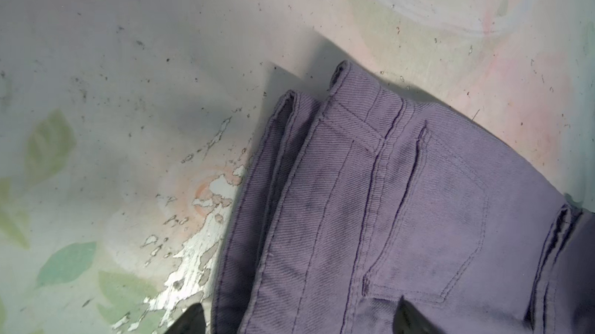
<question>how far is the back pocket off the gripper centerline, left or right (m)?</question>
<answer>0.109 metres right</answer>
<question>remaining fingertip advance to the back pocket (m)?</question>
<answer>0.090 metres</answer>
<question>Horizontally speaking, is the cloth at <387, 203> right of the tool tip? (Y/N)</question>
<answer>Y</answer>
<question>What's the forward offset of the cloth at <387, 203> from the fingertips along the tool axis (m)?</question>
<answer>0.081 metres</answer>
